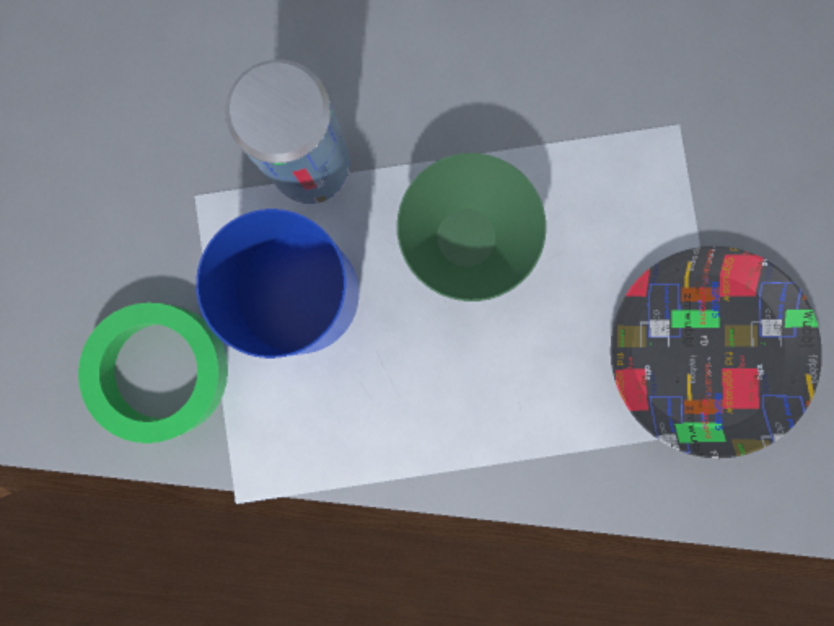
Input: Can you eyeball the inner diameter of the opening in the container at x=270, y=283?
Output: 3.8 inches
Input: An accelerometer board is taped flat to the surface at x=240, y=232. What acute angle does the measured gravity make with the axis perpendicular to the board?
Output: 90 degrees
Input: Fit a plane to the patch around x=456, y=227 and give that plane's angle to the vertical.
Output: 90 degrees
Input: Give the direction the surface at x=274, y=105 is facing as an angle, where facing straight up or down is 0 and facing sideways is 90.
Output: 0 degrees
